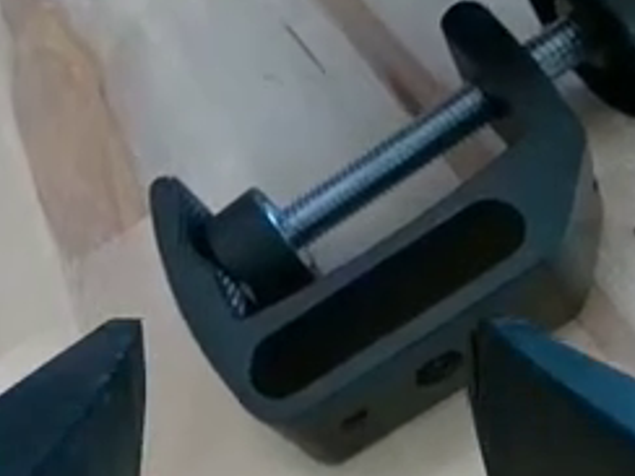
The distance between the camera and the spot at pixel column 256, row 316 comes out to 5.7in.
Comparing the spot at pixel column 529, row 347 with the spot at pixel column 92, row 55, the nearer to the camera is the spot at pixel column 529, row 347.
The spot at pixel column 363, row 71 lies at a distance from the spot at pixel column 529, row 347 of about 4.8in.
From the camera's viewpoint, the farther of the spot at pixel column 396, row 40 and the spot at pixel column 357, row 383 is the spot at pixel column 396, row 40.
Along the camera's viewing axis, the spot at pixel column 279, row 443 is 6.4in out.
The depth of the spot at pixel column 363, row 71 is 8.0in.
